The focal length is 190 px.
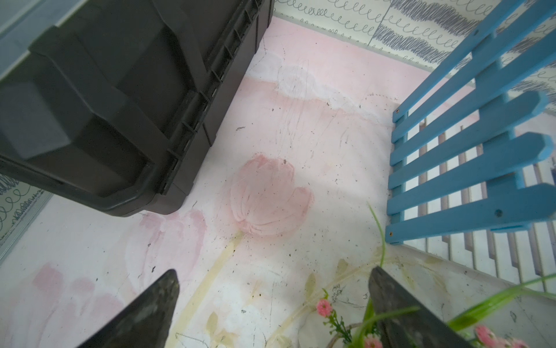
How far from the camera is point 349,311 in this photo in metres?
0.225

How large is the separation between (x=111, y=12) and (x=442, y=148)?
11.28 inches

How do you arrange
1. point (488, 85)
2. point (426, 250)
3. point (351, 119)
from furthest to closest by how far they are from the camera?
point (351, 119) > point (426, 250) > point (488, 85)

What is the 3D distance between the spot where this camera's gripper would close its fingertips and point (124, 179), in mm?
117

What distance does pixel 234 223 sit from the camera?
9.70 inches

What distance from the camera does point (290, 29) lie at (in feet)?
1.250

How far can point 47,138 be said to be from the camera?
0.091 metres

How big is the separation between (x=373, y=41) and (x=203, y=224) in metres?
0.459

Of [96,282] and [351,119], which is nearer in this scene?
[96,282]

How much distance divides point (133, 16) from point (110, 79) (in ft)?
0.128

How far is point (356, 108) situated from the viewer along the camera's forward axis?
331mm

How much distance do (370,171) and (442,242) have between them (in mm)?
118

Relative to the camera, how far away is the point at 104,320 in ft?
0.659

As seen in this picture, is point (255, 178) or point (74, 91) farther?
point (255, 178)

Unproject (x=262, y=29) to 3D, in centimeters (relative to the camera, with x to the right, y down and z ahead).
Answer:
(-2.2, -22.9, 34.0)

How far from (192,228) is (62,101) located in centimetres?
17.8

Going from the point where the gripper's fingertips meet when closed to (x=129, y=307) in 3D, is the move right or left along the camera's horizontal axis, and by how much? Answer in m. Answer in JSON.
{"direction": "left", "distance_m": 0.052}

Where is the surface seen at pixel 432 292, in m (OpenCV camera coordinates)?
(0.195, 0.142, 0.240)

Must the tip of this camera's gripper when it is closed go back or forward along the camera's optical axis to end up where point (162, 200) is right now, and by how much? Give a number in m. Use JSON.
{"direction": "forward", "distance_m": 0.091}

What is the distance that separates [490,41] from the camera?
19.0 cm

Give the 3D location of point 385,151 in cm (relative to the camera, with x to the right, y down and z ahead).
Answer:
(17.4, -2.7, 30.6)

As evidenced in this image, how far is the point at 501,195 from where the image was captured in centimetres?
13.4

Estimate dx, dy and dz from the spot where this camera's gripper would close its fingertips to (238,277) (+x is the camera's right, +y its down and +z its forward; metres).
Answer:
(-0.042, 0.066, 0.131)

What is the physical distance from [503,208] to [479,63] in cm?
14.5

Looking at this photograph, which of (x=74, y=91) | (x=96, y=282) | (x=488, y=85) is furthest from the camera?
(x=96, y=282)

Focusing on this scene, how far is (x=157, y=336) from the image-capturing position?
0.262 ft

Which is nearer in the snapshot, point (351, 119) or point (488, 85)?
point (488, 85)
